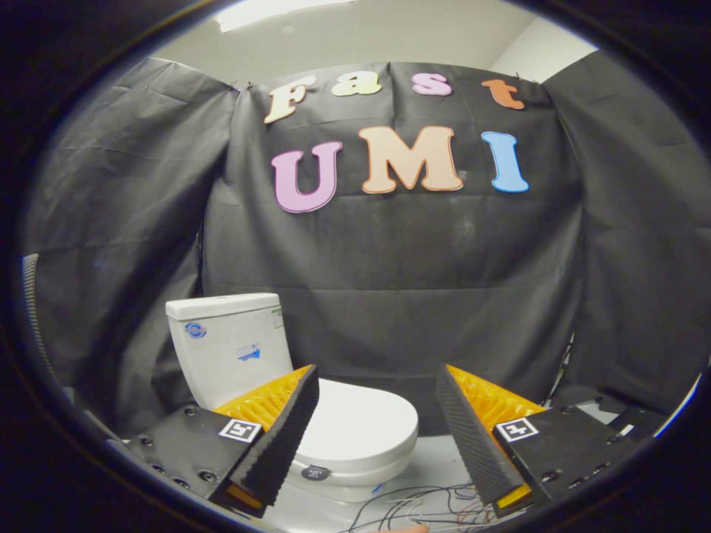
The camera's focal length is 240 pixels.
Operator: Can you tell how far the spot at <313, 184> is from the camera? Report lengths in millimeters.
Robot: 850 mm.
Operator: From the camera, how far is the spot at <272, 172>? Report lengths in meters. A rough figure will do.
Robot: 0.90 m.
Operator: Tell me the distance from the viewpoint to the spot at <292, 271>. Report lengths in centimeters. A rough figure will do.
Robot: 88 cm.
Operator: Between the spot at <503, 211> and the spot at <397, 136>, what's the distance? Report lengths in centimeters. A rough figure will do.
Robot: 49 cm.
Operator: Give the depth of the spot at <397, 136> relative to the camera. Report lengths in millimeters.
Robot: 760 mm.
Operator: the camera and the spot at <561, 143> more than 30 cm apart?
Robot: Yep.
